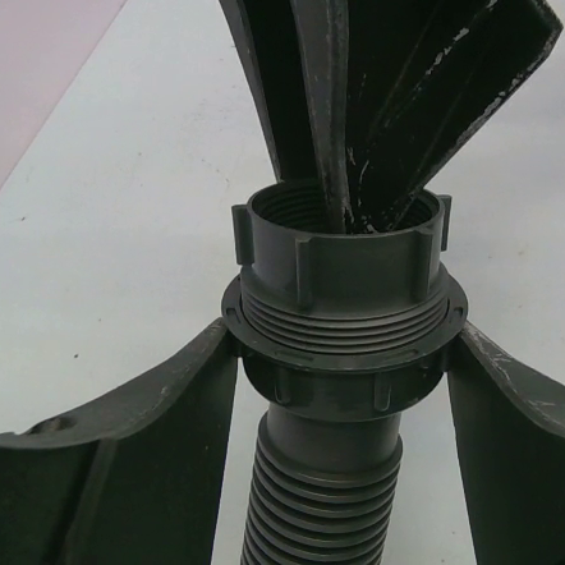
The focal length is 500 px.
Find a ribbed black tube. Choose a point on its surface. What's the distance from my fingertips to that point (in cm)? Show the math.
Where the fingertips would meet: pixel (344, 321), depth ≈ 14.9 cm
Ribbed black tube: pixel (311, 514), depth ≈ 14.1 cm
Ahead = object depth − fingertip depth = 14.1 − 14.9 = -0.8 cm
Right of the fingertips ≈ -0.9 cm
Down from the fingertips ≈ 5.4 cm
Straight-line distance = √(ahead² + right² + down²) = √((-0.8)² + (-0.9)² + 5.4²) = 5.5 cm
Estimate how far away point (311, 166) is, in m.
0.15
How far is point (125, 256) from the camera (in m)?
0.45
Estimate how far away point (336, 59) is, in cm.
10.2
